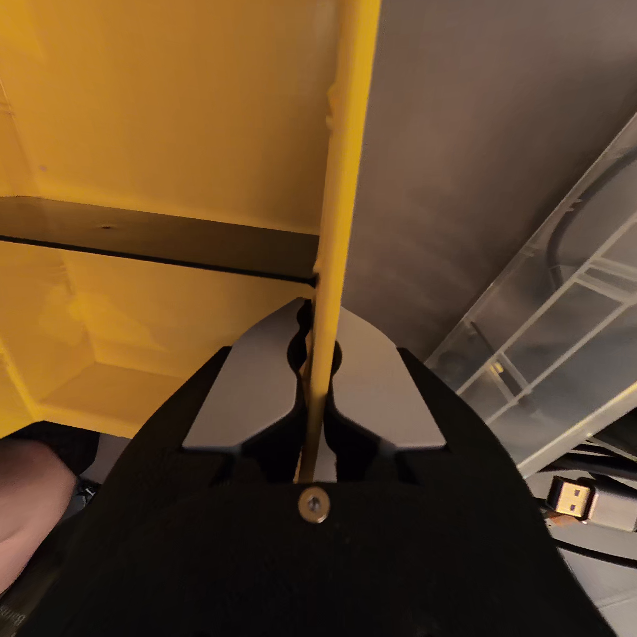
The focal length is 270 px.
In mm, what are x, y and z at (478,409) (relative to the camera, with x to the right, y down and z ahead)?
(69, 39, 114)

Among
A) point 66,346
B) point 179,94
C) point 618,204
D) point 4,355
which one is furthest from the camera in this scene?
point 66,346

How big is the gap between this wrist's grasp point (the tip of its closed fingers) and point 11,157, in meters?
0.194

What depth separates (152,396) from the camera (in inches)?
8.17

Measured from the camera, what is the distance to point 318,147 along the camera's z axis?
135 mm

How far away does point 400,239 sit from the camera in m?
0.153

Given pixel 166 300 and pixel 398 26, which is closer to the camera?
pixel 398 26

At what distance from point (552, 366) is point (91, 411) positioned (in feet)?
0.872

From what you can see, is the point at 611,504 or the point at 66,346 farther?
the point at 66,346

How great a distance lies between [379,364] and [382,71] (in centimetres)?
13.2

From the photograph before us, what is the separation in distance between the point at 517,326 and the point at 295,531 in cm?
12.0

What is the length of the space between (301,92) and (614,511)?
220 millimetres

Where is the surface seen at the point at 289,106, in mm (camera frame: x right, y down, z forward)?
(-14, -102, 129)

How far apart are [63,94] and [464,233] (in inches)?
8.87

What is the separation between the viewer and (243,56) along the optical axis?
0.123m

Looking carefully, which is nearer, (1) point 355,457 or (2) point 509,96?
(1) point 355,457

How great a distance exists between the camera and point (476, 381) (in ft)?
0.409

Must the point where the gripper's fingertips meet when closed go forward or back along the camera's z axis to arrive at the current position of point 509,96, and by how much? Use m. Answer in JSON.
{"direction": "back", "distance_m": 0.026}

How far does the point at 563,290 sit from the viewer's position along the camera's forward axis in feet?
0.340

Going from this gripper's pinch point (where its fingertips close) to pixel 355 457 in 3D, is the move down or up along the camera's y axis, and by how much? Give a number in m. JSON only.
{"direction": "down", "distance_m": 0.044}

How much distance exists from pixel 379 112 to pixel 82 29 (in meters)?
0.147

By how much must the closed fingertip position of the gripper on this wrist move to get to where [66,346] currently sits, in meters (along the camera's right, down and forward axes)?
(-0.186, 0.027, 0.054)

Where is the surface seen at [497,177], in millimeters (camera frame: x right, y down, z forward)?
(89, -70, 133)

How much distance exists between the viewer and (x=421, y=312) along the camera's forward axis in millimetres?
170

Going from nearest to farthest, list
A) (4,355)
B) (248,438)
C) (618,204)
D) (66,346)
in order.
(248,438) < (618,204) < (4,355) < (66,346)

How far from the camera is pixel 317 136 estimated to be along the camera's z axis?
0.436ft

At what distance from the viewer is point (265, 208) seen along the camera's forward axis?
15.2 centimetres
